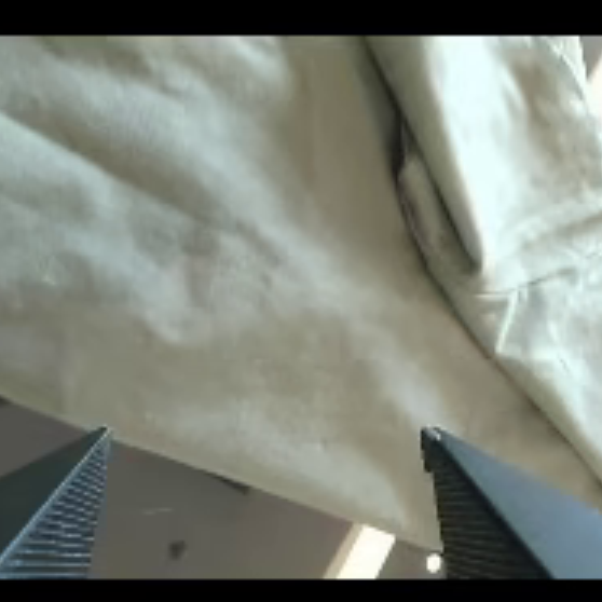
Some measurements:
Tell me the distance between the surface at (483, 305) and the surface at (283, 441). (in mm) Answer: 119
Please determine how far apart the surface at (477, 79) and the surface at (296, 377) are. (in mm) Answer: 154
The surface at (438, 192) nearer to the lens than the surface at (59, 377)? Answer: no
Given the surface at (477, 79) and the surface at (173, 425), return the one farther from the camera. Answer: surface at (477, 79)
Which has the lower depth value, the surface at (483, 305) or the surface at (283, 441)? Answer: surface at (283, 441)
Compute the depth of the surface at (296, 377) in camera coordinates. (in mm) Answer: 303
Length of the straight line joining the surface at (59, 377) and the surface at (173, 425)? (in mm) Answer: 44
